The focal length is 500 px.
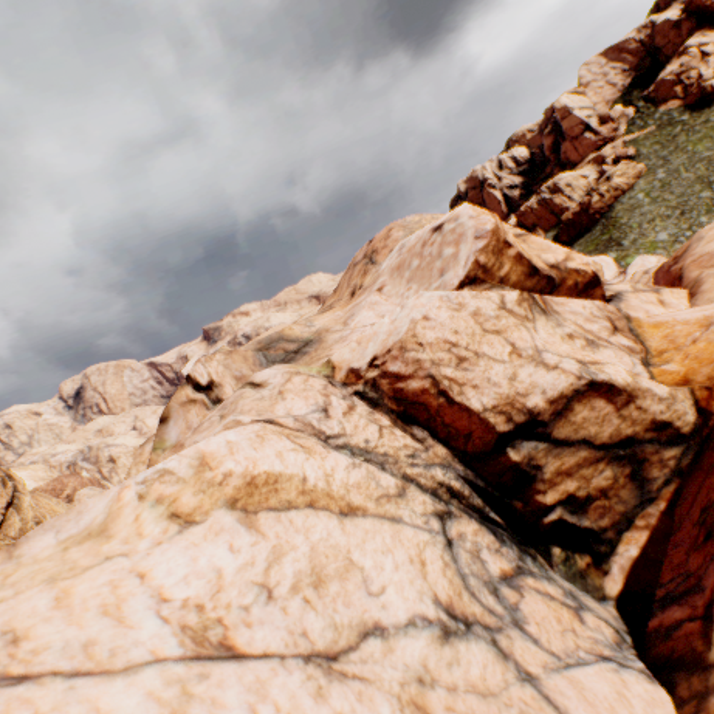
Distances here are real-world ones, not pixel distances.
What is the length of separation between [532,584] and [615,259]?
2049 inches

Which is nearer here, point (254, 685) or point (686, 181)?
point (254, 685)

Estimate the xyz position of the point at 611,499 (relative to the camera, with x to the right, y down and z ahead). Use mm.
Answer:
(6437, 3697, 12886)

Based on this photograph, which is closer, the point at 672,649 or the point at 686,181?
the point at 672,649

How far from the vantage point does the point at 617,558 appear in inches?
506

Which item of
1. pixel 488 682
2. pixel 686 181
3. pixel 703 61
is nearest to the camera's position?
pixel 488 682

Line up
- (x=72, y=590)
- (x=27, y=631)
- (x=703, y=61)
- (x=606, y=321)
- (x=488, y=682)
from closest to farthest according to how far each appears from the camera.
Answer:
(x=27, y=631) < (x=72, y=590) < (x=488, y=682) < (x=606, y=321) < (x=703, y=61)

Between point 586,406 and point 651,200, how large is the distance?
56.3 meters

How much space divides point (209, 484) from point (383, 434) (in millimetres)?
5296

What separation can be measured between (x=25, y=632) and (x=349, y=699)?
424cm

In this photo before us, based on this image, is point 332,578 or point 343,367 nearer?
point 332,578

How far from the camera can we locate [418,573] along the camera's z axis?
9497 millimetres

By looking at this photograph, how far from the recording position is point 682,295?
2055 centimetres

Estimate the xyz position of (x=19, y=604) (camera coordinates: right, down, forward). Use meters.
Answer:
(-4.59, 3.37, 6.22)

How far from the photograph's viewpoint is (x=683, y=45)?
6931cm

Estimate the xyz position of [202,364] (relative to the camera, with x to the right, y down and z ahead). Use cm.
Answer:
(-588, 36, 1834)

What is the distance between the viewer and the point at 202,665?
5.83 m

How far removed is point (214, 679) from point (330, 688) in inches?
63.1

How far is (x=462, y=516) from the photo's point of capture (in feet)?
40.0

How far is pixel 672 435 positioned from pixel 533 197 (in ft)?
227

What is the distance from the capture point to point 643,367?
14537 mm

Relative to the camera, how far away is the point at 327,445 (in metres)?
12.0

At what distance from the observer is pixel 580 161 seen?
76.3 m
